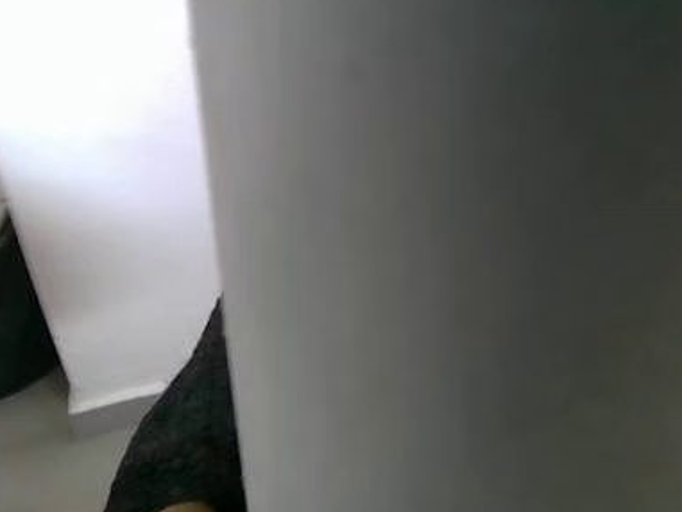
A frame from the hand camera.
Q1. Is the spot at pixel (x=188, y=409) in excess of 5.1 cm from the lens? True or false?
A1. true

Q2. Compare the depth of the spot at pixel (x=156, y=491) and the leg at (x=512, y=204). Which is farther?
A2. the spot at pixel (x=156, y=491)

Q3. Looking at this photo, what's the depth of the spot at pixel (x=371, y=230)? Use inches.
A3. 1.9 in

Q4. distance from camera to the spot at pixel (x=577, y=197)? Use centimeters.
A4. 4.6 cm

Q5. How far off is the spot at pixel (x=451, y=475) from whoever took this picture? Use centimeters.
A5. 5.6 cm

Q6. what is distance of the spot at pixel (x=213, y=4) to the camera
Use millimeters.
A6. 53 mm

